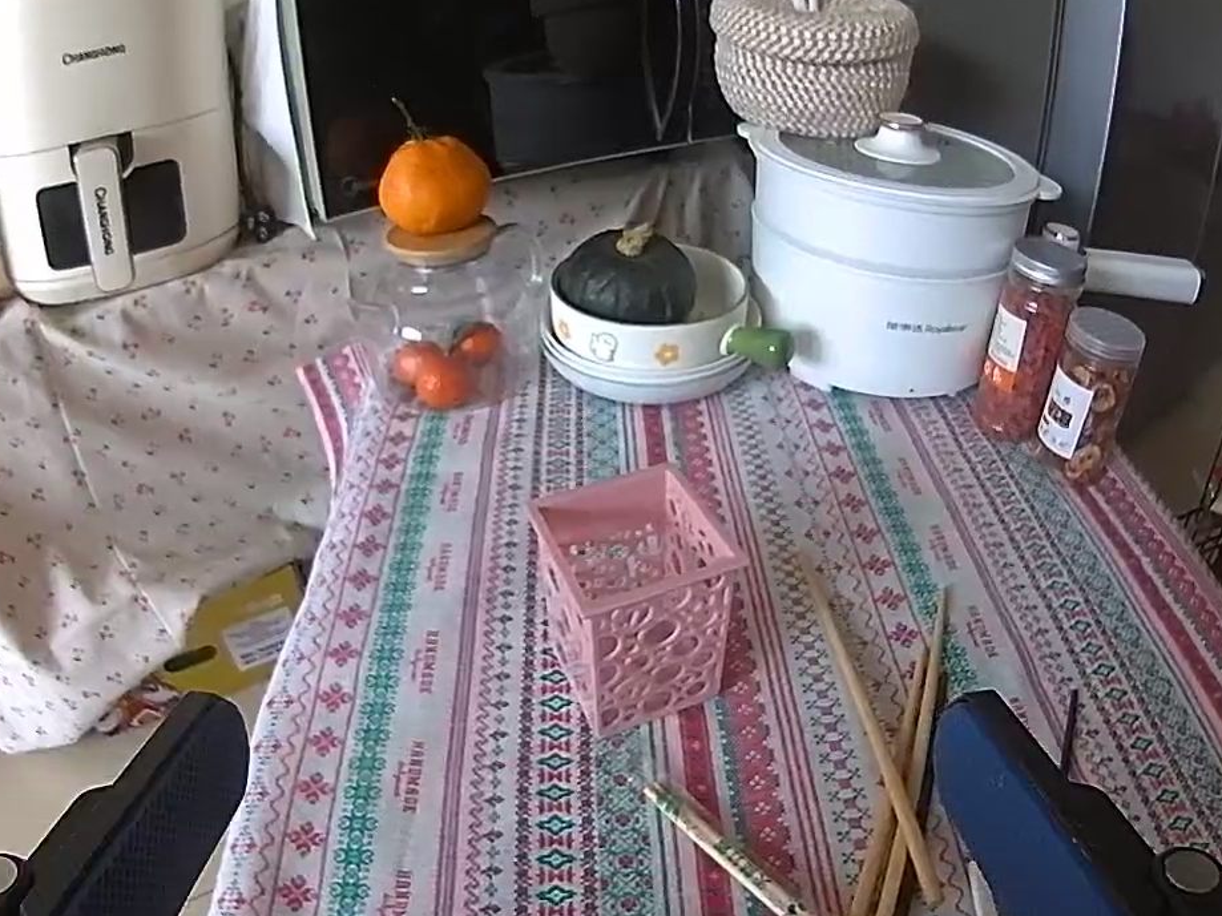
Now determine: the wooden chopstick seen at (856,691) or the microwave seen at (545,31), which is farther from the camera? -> microwave
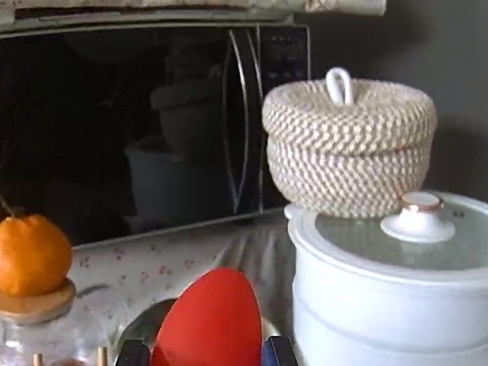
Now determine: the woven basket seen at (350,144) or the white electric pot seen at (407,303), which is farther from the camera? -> woven basket
